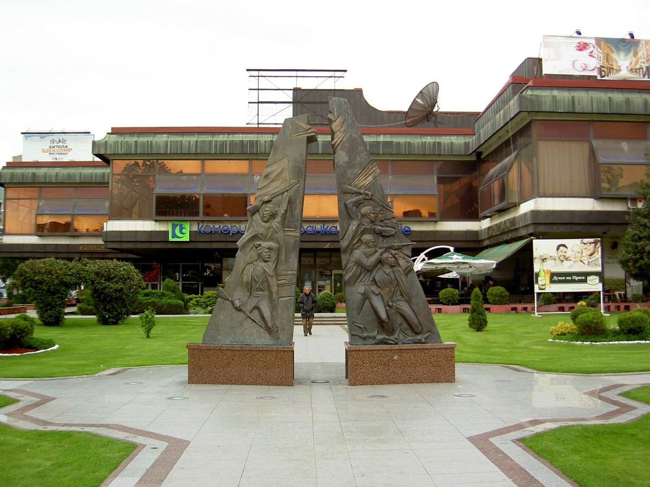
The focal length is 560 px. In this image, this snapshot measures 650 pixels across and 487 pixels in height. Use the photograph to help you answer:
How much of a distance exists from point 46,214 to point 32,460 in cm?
4166

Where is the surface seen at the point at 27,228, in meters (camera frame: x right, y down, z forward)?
(-23.27, -1.17, 44.00)

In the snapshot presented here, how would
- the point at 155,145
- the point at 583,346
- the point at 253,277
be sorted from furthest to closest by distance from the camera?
the point at 155,145 → the point at 583,346 → the point at 253,277

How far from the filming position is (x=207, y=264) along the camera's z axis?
1703 inches

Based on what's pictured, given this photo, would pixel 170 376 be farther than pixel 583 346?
No

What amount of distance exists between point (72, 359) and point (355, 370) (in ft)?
28.0

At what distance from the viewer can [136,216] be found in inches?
1464

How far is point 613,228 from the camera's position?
2955 cm

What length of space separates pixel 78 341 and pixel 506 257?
22.1 meters

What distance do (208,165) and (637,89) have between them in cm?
2584

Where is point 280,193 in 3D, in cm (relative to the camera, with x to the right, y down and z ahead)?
(-96, -109, 1227)

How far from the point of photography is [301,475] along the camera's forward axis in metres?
6.32

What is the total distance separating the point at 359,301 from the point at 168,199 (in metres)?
27.5

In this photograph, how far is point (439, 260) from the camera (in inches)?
1197

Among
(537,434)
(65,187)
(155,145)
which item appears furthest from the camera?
(65,187)

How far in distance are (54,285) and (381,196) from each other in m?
16.5

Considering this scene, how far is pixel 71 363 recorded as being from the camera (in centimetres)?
1440

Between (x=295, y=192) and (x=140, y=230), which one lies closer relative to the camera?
(x=295, y=192)

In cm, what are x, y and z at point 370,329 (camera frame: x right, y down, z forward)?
(95, 181, 1176)

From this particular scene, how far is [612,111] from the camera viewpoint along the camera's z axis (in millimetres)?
29484

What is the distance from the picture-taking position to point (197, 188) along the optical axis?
36.8m

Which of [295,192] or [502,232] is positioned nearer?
[295,192]

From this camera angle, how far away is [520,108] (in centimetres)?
2886
